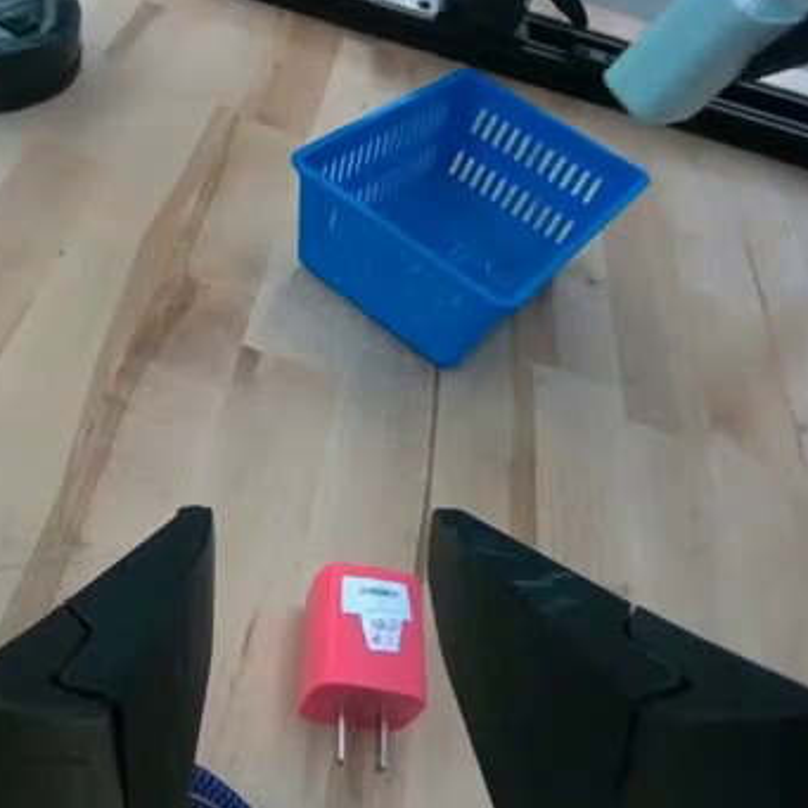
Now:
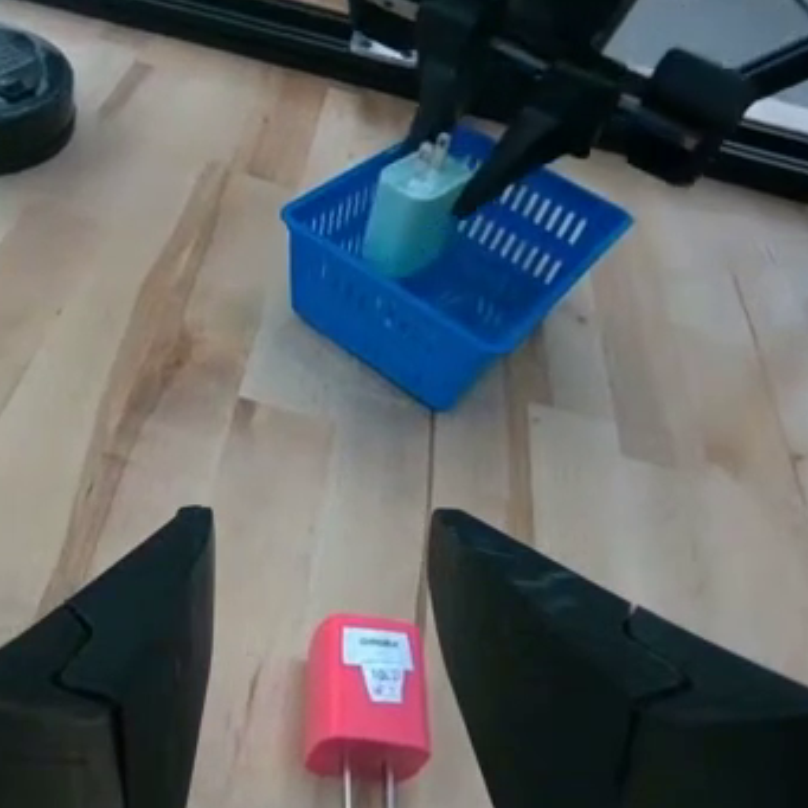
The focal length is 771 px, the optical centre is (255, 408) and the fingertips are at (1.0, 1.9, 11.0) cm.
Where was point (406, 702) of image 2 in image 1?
[403, 652]
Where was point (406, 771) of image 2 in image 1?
[400, 719]
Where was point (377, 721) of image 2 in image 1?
[374, 669]
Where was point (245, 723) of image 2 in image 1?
[239, 668]
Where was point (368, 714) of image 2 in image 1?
[364, 662]
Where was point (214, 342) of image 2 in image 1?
[218, 288]
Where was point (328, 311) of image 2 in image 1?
[336, 261]
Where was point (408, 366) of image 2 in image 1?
[415, 320]
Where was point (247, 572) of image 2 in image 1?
[247, 522]
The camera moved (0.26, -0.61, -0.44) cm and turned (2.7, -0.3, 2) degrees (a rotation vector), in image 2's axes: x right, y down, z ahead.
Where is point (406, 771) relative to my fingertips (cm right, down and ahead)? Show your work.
In image 1: (400, 719)
Lens distortion: small
Without the rotation = (400, 719) rotated by (-2.7, 0.3, -2) degrees = (419, 757)
Disparity in y = 757 - 771 = -14 px
Pixels from centre = 757 - 408 = 349 px
Depth = (focal length * move down - pixels from centre * move ahead) / disparity = (771 * (-0.61) - 349 * (-0.44)) / (-14) = (-470.31 - (-153.56)) / (-14) = -316.75 / (-14) = 22.6 cm
Right of the camera = (x - centre x) * depth / focal length = (406 - 255) * 22.6 / 771 = 4.4 cm
Down from the camera = (y - centre y) * depth / focal length = (771 - 408) * 22.6 / 771 = 10.6 cm
Offset = (right, down, depth) - fingertips = (4.4, 10.6, 22.6) - (1.0, 1.9, 11.0) = (3.4, 8.7, 11.6) cm
Between the fingers? no
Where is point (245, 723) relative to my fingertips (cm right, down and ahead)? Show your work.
In image 1: (239, 668)
Lens distortion: small
Without the rotation = (239, 668) rotated by (-2.7, 0.3, -2) degrees = (253, 709)
Disparity in y = 709 - 723 = -14 px
Pixels from centre = 709 - 408 = 301 px
Depth = (focal length * move down - pixels from centre * move ahead) / disparity = (771 * (-0.61) - 301 * (-0.44)) / (-14) = (-470.31 - (-132.44)) / (-14) = -337.87 / (-14) = 24.1 cm
Right of the camera = (x - centre x) * depth / focal length = (245 - 255) * 24.1 / 771 = -0.3 cm
Down from the camera = (y - centre y) * depth / focal length = (723 - 408) * 24.1 / 771 = 9.8 cm
Offset = (right, down, depth) - fingertips = (-0.3, 9.8, 24.1) - (1.0, 1.9, 11.0) = (-1.3, 7.9, 13.1) cm
Between the fingers? no
